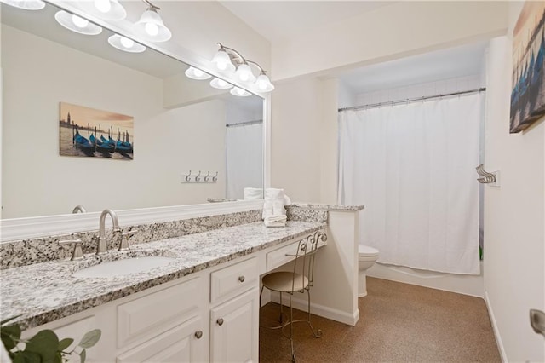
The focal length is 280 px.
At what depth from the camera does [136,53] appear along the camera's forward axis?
1.57 meters

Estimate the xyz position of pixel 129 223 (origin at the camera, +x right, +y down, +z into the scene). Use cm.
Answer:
(-76, 22, 149)

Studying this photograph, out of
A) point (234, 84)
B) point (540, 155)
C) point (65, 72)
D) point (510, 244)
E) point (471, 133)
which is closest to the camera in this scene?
point (540, 155)

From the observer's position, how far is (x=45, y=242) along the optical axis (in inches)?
45.9

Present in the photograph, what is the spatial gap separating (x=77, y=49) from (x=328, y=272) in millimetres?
2203

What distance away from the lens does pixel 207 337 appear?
122 centimetres

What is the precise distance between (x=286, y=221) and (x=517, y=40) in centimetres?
178

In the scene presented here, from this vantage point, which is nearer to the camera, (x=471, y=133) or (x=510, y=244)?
(x=510, y=244)

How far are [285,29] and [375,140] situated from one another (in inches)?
67.4

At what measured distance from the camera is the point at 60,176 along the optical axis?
1272 millimetres

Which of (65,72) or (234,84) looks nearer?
(65,72)

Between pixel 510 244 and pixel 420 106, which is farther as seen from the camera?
pixel 420 106

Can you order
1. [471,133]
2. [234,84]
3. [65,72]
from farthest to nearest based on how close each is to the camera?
1. [471,133]
2. [234,84]
3. [65,72]

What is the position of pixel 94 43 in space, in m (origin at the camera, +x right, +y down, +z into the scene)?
(-0.88, -0.69, 1.38)

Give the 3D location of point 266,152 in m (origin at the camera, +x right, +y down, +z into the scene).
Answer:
(-0.06, -0.27, 2.62)

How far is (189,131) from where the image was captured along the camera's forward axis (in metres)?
1.91

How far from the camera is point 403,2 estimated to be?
6.51ft

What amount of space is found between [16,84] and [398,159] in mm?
3261

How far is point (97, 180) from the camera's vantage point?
1.41 m

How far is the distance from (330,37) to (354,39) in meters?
0.21

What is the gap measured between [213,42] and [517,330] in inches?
97.6

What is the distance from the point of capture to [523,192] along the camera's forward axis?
49.7 inches

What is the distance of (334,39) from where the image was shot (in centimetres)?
226
